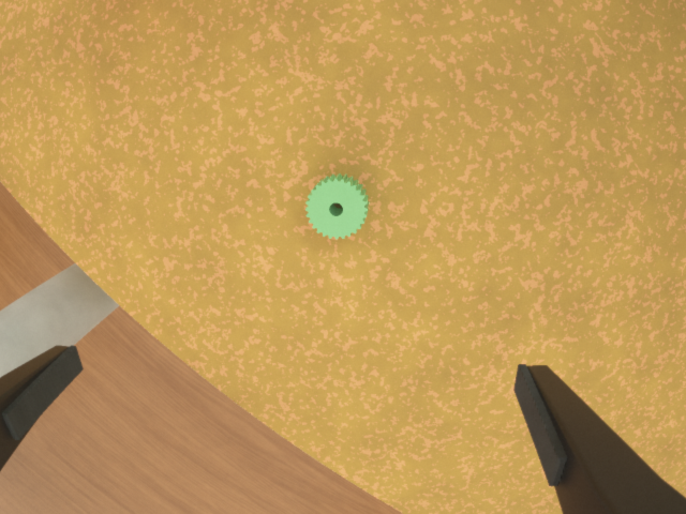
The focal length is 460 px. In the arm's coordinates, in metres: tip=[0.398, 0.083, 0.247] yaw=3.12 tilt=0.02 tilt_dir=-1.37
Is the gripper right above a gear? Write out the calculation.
Gear: pixel (333, 214)
Spot straight below the gripper: (348, 200)
Gap right in the image ≈ -0.010 m
Gap up in the image ≈ -0.008 m
Image right, in the arm's axes = (cos(yaw), sin(yaw)) = (cos(3.12), sin(3.12)) = (-1.000, 0.022)
Image up, in the arm's axes = (-sin(yaw), cos(yaw)) = (-0.022, -1.000)
Move = gap right × image right + gap up × image up = -0.010 × (-1.000, 0.022) + (-0.008) × (-0.022, -1.000) = (0.010, 0.008) m
New position = tip + move = (0.398, 0.083) + (0.010, 0.008) = (0.408, 0.091) m
Length of the move = √(0.010² + 0.008²) = 0.013 m
Lined up (within 0.02 m)? 0.013 < 0.02, so yes
